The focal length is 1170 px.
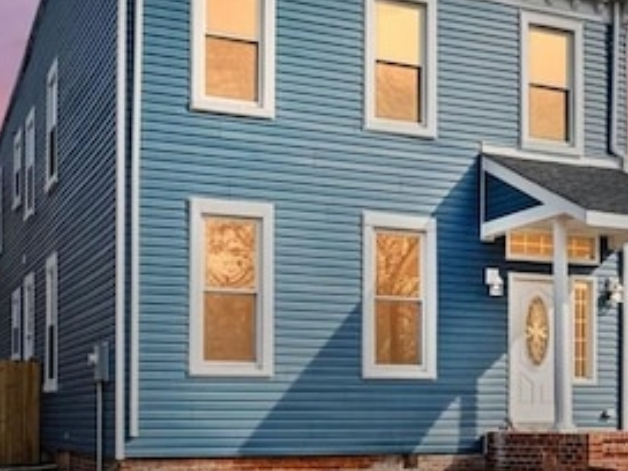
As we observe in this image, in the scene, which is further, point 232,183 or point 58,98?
point 58,98

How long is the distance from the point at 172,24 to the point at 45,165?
6273 mm

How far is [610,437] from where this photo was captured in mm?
13359

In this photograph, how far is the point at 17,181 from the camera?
2297 centimetres

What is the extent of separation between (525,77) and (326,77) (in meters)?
3.02

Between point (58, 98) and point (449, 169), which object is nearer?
point (449, 169)

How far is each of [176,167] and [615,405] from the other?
690 centimetres

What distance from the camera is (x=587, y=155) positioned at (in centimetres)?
1605

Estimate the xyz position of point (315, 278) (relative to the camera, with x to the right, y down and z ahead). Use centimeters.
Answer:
(2, 51, 1409)

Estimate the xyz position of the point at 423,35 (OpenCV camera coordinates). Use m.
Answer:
(1.42, -2.58, 15.03)

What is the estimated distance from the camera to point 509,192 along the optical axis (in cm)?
1461

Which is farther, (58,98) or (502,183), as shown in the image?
(58,98)

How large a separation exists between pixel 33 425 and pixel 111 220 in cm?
578

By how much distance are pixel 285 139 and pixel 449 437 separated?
4257 millimetres

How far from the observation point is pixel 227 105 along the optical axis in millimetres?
13773

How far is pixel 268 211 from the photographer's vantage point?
13885mm

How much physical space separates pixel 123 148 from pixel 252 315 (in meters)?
2.43

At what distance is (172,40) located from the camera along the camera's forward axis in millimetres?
13538

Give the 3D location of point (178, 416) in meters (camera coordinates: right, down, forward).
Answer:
(-1.50, 2.03, 13.27)

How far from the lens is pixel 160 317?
43.4 ft

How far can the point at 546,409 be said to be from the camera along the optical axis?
49.9 ft
